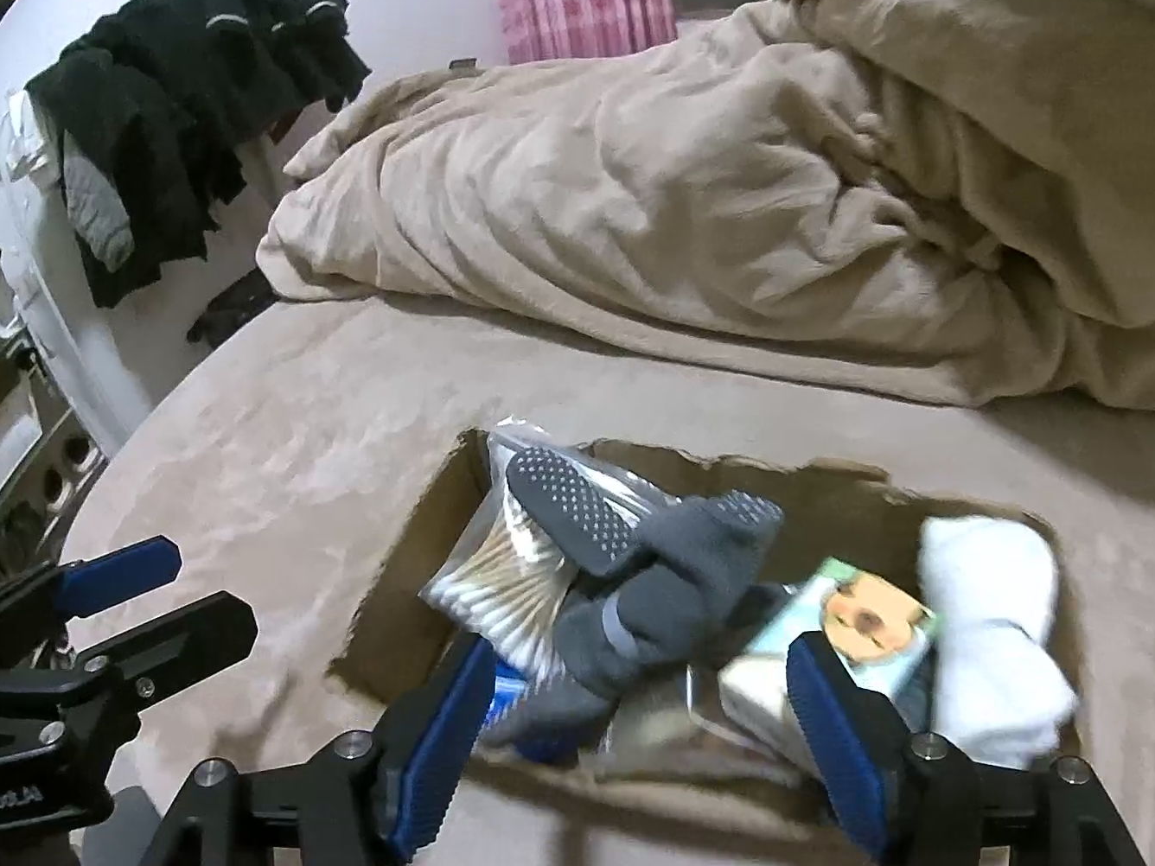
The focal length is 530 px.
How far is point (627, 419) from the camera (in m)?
0.330
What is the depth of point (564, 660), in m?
0.181
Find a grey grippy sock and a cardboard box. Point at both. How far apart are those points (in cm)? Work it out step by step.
Grey grippy sock: at (703, 550), depth ~ 15.0 cm
Cardboard box: at (847, 512), depth ~ 19.5 cm
Offset in the image plane ~ 6.3 cm
Depth offset = 19.5 - 15.0 = 4.5 cm
Distance = sqrt(offset in the image plane**2 + depth offset**2) = sqrt(6.3**2 + 4.5**2) = 7.7 cm
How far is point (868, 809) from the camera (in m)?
0.067
